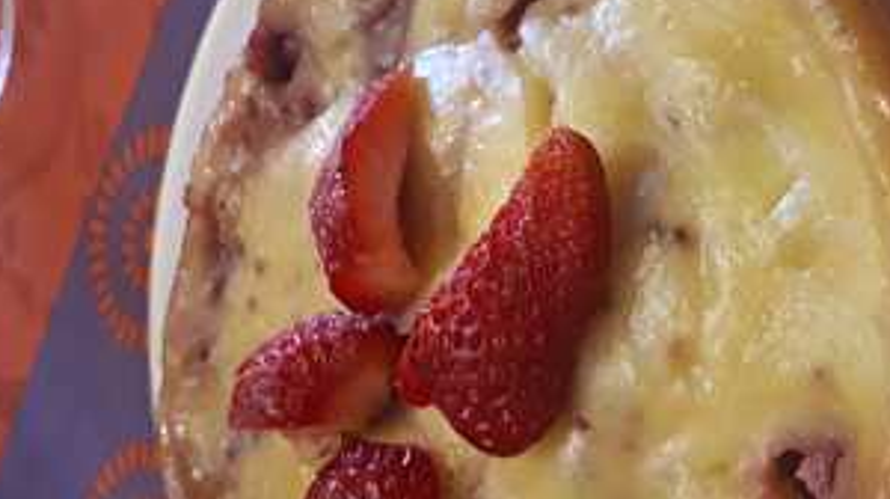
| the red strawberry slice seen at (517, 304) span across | 0.025 metres |
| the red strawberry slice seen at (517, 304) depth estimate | 0.471 metres |
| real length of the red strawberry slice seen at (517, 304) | 0.055 metres |
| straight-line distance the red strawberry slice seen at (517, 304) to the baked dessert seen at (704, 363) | 0.035 metres |
